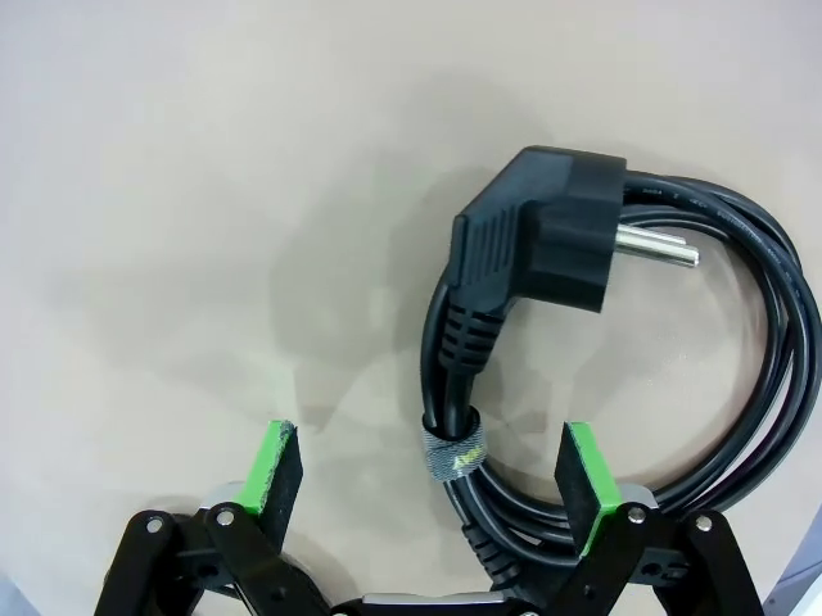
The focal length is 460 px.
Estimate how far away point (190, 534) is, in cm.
8.8
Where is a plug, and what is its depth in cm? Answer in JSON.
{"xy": [541, 234], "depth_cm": 9.7}
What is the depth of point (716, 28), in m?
0.10
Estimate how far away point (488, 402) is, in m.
0.15
